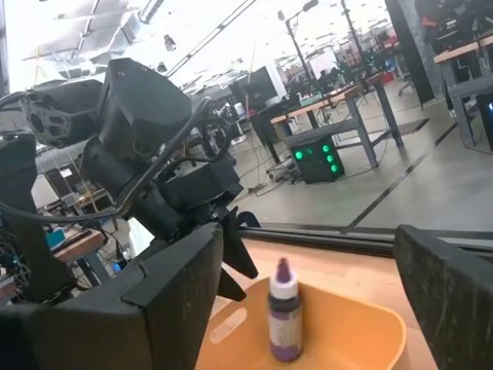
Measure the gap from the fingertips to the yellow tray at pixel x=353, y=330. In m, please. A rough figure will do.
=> 0.23 m.
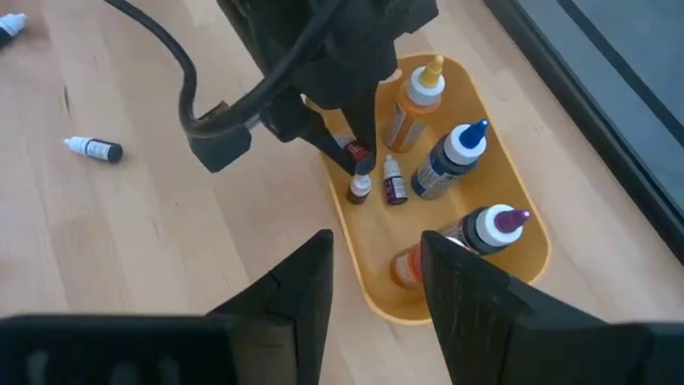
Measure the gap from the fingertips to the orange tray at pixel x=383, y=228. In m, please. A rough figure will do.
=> 0.22 m.
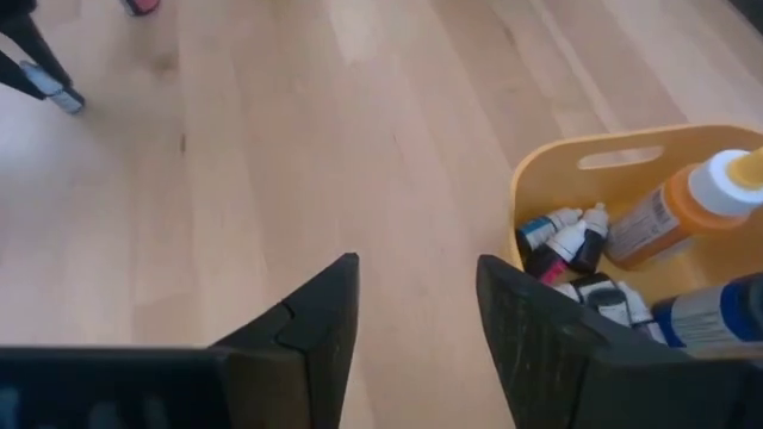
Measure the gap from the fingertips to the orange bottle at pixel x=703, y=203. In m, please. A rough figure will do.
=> 0.15 m.
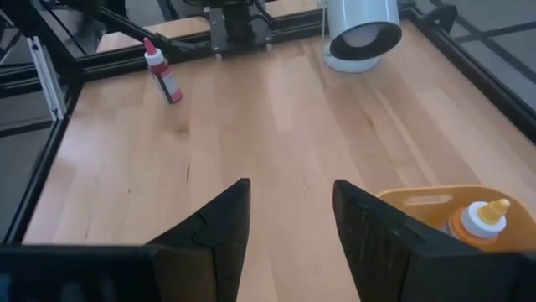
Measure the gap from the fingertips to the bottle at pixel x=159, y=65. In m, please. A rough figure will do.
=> 0.41 m.
